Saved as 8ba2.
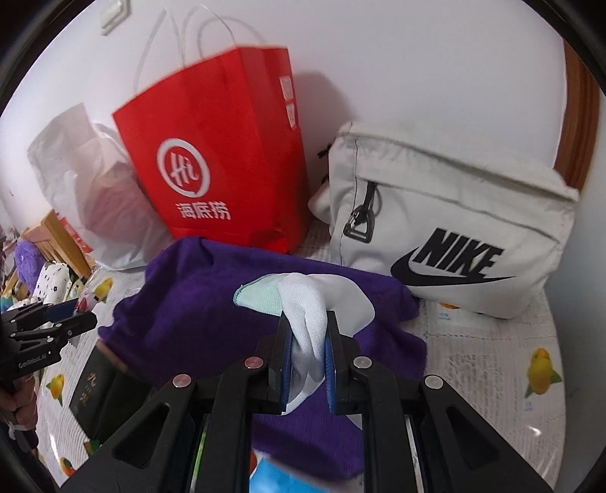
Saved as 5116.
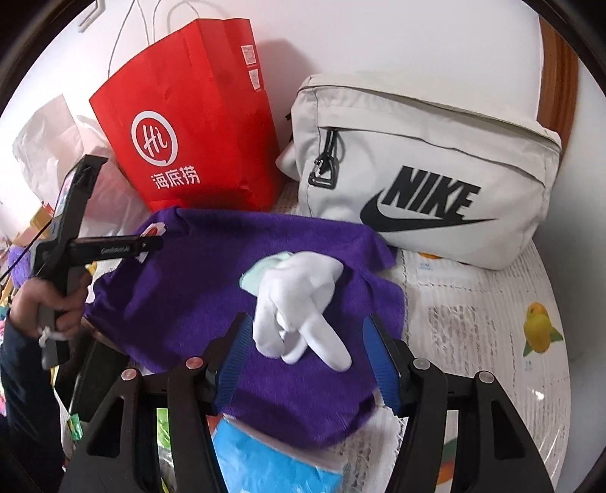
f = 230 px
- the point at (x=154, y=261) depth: 29.4cm
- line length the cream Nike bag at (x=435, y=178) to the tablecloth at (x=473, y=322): 14.5cm
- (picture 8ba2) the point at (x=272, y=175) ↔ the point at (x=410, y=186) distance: 14.0cm
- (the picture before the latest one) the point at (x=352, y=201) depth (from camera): 24.4cm
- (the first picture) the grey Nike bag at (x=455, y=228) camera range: 18.8cm
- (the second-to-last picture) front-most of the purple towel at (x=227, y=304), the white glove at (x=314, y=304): the white glove
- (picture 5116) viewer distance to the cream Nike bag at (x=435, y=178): 17.9cm
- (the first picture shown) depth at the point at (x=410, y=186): 19.8cm
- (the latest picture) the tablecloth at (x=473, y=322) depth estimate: 18.3cm
